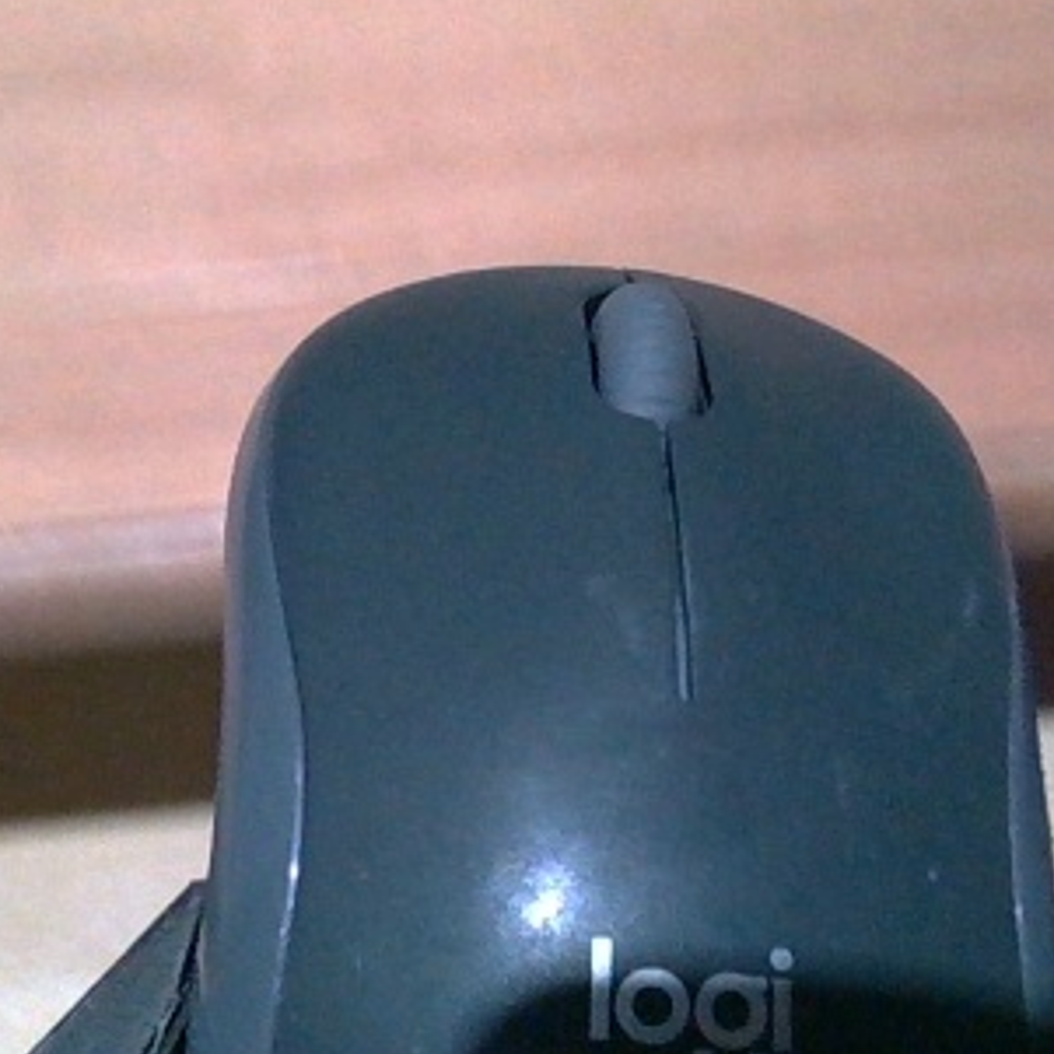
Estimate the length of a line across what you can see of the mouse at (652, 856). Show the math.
Physical span ≈ 5.1 cm
Edges: (211, 856), (1048, 856)
Span in pixels = 1048 - 211 = 837 px
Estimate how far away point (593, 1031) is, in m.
0.076
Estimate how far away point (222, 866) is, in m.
0.083
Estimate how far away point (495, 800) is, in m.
0.081
